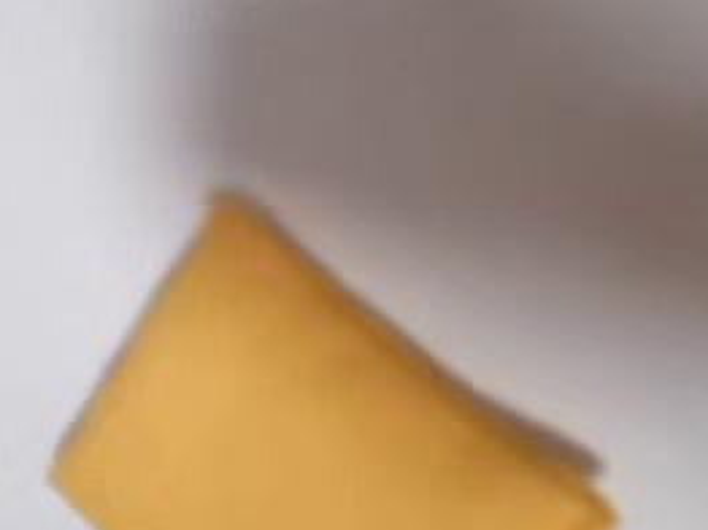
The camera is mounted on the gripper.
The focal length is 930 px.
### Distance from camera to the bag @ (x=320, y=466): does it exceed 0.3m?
No.

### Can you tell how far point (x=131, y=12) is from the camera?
0.189m.

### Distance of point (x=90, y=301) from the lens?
0.215m.

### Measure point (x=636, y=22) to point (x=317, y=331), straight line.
0.083m.

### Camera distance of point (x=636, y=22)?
0.168m.

